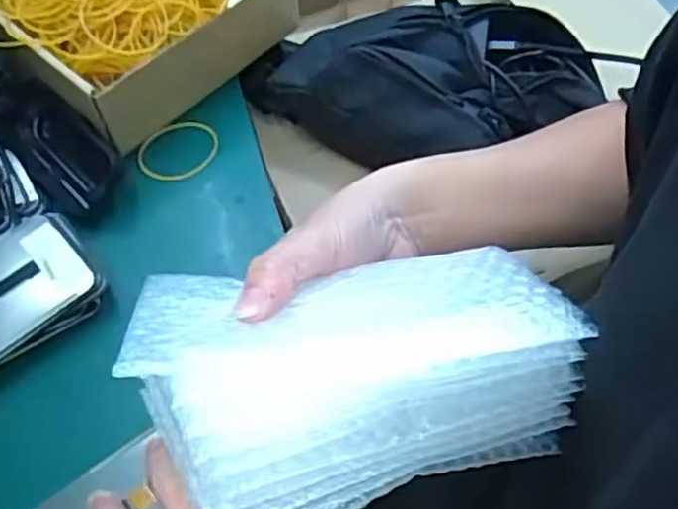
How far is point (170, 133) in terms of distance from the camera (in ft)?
1.799

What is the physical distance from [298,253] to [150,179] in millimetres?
227

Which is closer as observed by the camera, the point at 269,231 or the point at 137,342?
the point at 137,342

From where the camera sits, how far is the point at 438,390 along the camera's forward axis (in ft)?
0.980

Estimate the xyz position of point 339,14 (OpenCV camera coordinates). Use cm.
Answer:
(0.1, -41.6, 125.0)

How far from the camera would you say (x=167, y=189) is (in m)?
0.521

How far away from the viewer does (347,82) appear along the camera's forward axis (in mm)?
547

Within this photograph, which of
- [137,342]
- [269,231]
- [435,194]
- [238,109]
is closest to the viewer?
[137,342]

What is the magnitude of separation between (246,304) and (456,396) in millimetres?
99

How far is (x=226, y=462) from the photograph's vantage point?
0.263 meters

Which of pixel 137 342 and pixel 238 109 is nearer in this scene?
pixel 137 342

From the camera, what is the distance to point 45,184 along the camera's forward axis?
513mm

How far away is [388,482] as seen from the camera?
302 millimetres

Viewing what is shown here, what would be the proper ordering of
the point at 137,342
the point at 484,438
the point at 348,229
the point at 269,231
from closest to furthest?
the point at 137,342
the point at 484,438
the point at 348,229
the point at 269,231

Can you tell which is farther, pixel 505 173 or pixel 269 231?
pixel 269 231

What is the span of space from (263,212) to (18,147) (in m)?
0.186

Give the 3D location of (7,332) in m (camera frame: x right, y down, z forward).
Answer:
(-0.199, 0.047, 0.442)

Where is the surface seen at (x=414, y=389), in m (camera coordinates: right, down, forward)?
(0.031, 0.055, 0.293)

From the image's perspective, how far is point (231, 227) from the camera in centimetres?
50.7

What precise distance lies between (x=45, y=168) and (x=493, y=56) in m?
0.354

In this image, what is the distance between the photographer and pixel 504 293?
31.4 cm

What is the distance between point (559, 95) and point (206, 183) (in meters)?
0.276

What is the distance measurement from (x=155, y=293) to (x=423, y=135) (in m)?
0.270
